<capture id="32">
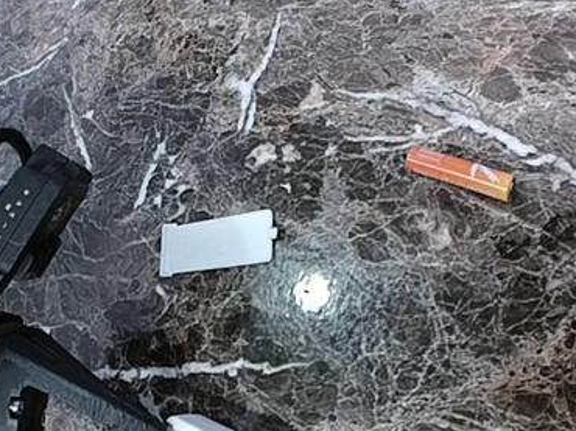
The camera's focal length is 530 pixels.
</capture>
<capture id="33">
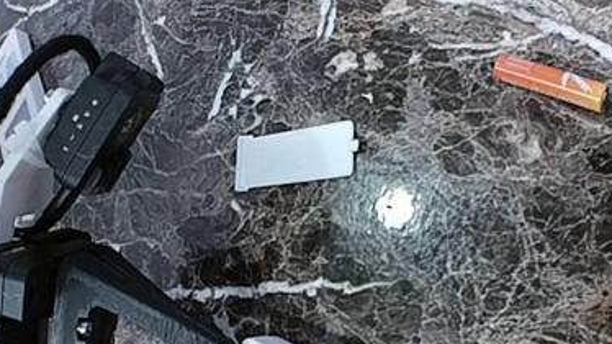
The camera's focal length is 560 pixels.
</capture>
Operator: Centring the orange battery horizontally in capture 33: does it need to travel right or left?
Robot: left
